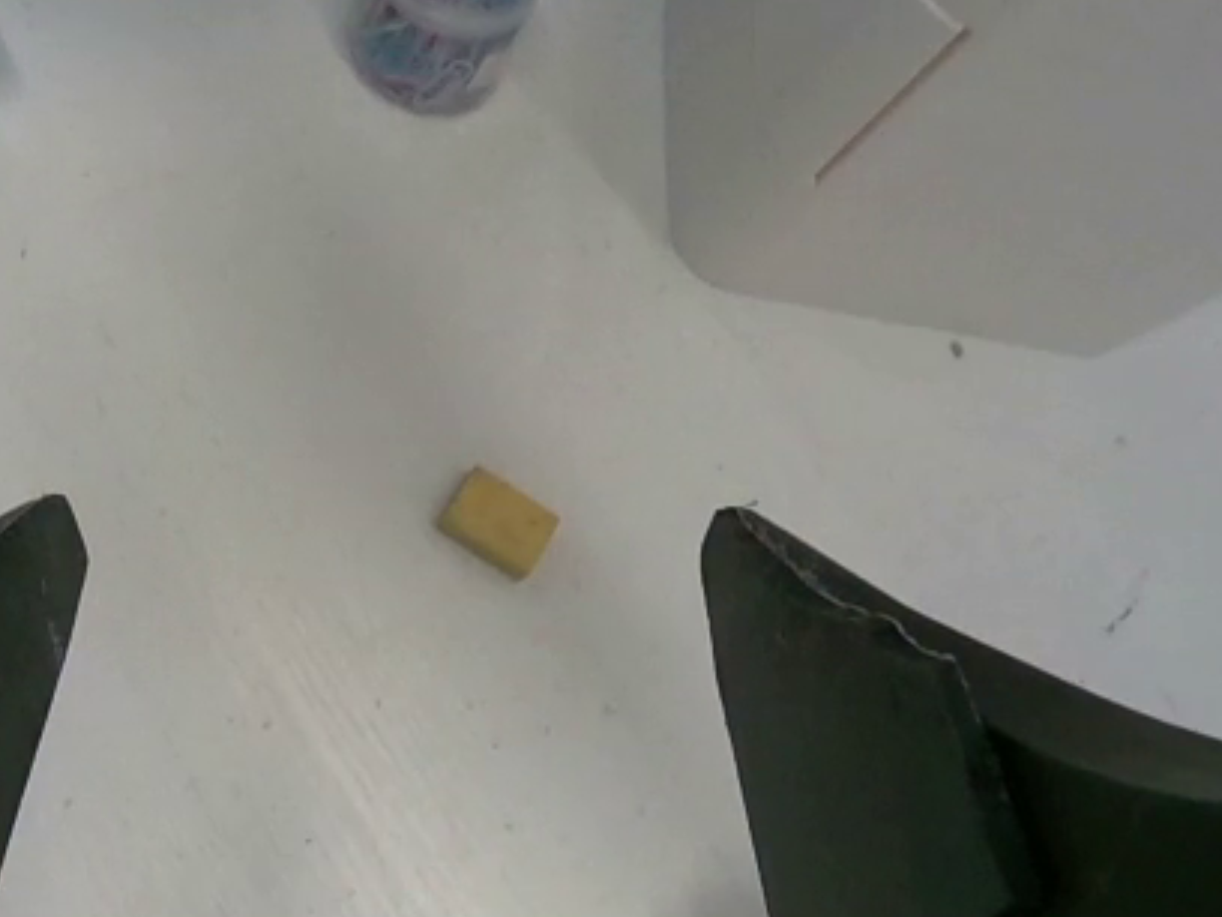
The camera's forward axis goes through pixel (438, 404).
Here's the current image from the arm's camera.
x, y, z in mm of the small yellow eraser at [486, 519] relative to the camera (x forward, y left, z up)?
=> (367, -15, -36)
